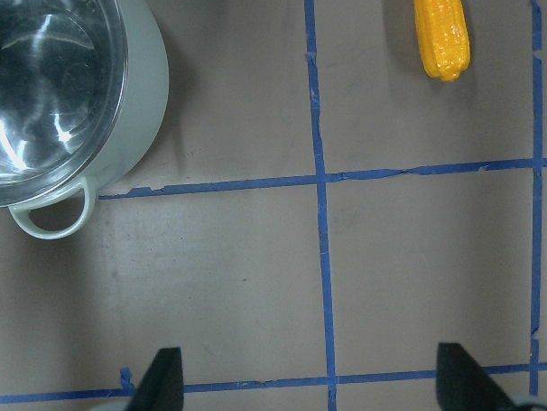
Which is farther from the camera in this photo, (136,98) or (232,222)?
(232,222)

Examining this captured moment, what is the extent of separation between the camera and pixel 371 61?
0.439 meters

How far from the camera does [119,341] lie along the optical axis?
492 mm

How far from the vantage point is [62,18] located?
390 mm

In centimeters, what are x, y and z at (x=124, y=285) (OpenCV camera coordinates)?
(-17.1, 9.2, 48.2)

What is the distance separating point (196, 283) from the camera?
0.479 metres

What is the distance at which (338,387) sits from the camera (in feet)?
1.614

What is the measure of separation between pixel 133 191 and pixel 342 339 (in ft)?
0.957

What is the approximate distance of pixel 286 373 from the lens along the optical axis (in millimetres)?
491

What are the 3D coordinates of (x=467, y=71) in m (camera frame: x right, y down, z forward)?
(0.205, -0.142, 0.437)

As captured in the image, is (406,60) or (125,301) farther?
(125,301)

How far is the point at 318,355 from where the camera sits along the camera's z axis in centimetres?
48.7

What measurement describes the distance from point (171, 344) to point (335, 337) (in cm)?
19.2

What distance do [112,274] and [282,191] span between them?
0.216 meters

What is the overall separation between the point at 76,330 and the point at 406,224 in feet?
1.311

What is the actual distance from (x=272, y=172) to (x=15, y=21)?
0.280m

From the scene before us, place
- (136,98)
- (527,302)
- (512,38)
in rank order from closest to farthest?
(136,98) → (512,38) → (527,302)

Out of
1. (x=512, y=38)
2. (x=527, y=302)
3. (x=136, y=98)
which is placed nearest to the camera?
(x=136, y=98)

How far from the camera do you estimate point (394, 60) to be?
0.438 m

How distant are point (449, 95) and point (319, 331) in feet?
0.983

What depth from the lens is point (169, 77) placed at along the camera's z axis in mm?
446

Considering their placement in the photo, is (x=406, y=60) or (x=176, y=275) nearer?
(x=406, y=60)

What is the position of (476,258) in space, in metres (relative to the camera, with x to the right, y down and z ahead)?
(0.228, 0.060, 0.466)
